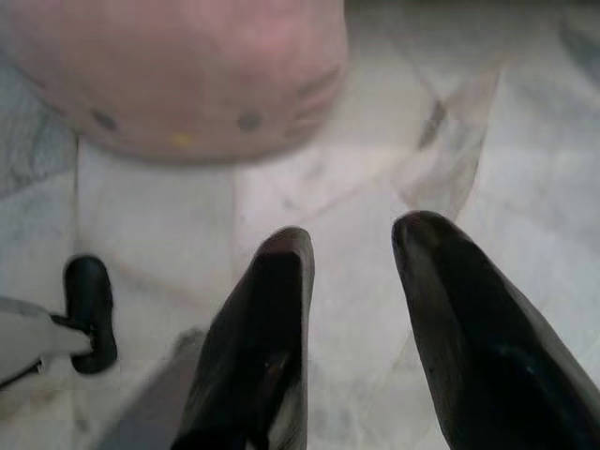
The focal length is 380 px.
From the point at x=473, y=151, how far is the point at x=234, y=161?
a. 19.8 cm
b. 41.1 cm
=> b. 41.1 cm
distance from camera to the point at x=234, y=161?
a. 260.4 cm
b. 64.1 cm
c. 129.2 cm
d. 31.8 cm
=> b. 64.1 cm
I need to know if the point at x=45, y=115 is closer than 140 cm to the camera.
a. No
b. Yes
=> b. Yes
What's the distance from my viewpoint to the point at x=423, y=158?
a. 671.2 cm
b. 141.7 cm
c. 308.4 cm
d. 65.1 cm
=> d. 65.1 cm
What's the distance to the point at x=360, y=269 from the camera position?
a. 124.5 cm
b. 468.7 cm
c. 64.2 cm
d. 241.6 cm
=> c. 64.2 cm
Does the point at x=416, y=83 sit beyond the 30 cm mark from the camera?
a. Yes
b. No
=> a. Yes
